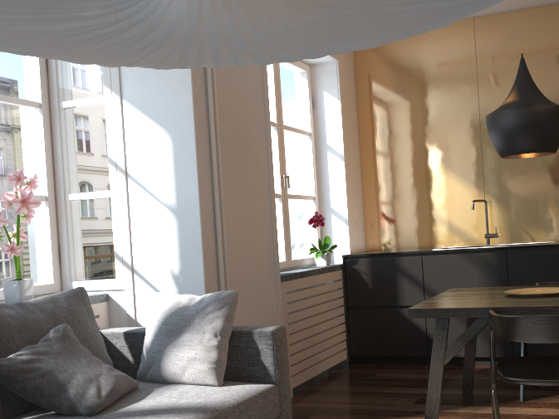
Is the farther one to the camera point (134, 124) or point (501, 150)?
point (134, 124)

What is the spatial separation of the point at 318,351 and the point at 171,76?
91.5 inches

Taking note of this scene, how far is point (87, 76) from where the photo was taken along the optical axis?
49917 millimetres

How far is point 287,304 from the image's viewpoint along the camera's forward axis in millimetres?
4838

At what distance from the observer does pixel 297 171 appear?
64.4 ft

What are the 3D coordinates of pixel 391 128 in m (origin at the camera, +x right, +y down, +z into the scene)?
(0.98, -0.71, 6.41)

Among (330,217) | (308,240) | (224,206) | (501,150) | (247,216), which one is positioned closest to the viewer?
(501,150)

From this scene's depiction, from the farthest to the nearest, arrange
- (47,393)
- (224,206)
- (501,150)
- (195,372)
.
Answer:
(224,206) > (501,150) > (195,372) > (47,393)

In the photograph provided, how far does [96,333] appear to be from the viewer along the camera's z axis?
346cm

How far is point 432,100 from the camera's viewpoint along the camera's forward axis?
626 cm

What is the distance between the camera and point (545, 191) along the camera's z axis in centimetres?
588

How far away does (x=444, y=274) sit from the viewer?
551 cm

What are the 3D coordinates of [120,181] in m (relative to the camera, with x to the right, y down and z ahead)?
(-0.88, -0.15, 4.11)

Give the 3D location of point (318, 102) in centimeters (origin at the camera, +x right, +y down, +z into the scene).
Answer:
(33, -89, 618)

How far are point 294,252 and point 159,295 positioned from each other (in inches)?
623

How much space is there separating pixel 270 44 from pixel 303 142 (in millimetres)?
23499

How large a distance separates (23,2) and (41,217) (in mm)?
30770

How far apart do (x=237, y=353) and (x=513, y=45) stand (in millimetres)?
3916

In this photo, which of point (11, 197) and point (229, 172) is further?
point (229, 172)

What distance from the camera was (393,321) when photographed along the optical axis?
567 centimetres

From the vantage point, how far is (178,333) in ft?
10.9

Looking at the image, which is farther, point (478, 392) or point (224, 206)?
point (478, 392)

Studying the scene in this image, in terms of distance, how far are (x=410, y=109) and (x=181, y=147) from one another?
2946mm
